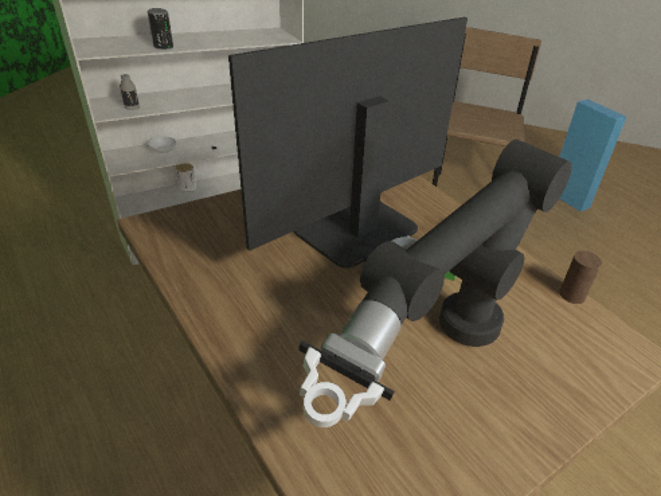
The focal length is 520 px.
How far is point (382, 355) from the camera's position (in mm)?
631

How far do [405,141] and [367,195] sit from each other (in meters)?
0.143

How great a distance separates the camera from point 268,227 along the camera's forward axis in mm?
897

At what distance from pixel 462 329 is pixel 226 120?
1.885 m

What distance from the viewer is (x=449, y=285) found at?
3.097ft

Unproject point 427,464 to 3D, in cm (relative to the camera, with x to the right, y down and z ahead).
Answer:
(12.8, 28.5, 65.8)

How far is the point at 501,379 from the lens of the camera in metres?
0.768

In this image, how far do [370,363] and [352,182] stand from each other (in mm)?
453

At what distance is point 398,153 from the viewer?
3.403ft

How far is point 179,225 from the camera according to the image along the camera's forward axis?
1.072 metres

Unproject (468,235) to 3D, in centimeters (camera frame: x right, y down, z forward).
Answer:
(19.2, -1.7, 70.1)

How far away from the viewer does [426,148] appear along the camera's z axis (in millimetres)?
1094

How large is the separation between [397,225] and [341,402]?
552 millimetres

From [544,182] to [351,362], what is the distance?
36.6 centimetres

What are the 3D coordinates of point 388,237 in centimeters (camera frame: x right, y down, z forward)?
(12.0, -2.2, 104.4)

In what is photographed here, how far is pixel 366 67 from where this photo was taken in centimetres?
86.7

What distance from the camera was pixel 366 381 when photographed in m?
0.613

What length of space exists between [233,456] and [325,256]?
948 millimetres
